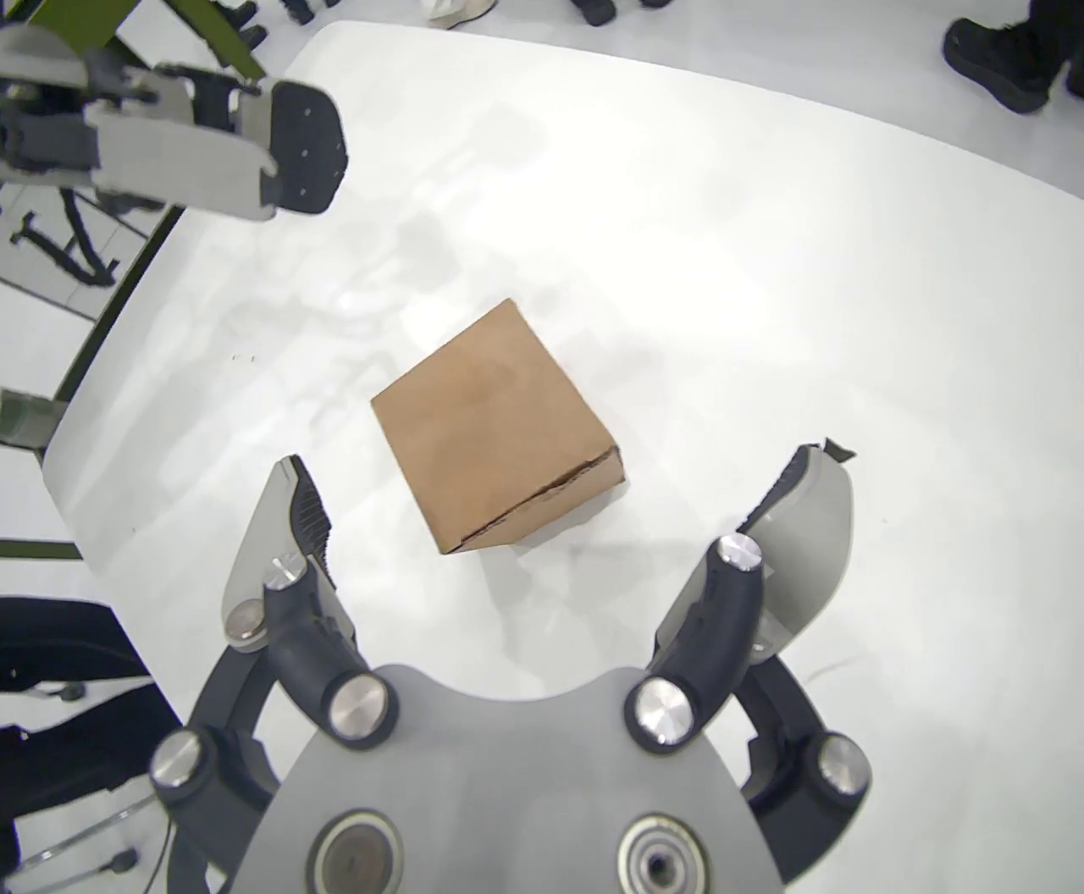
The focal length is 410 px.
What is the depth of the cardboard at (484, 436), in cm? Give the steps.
Real span ≈ 8.4 cm
Edge pixels: (407, 481), (573, 385)
Span in pixels = √((573 − 407)² + (481 − 385)²) = 192 px
Depth = focal length × real span ÷ span in pixels = 410 × 8.4 ÷ 192 = 17.9 cm
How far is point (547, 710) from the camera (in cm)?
6.1
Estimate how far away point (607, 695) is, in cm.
6.2
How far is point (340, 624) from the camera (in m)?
0.077
